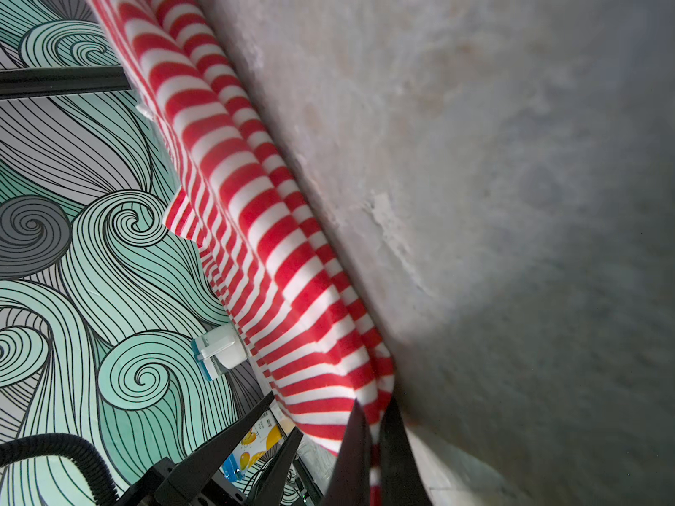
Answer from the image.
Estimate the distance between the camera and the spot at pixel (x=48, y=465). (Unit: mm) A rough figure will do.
578
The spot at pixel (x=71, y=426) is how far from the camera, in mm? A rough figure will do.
595
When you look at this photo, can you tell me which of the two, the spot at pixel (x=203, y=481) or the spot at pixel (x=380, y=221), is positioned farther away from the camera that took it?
spot at pixel (x=203, y=481)
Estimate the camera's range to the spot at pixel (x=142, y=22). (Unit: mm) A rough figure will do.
103
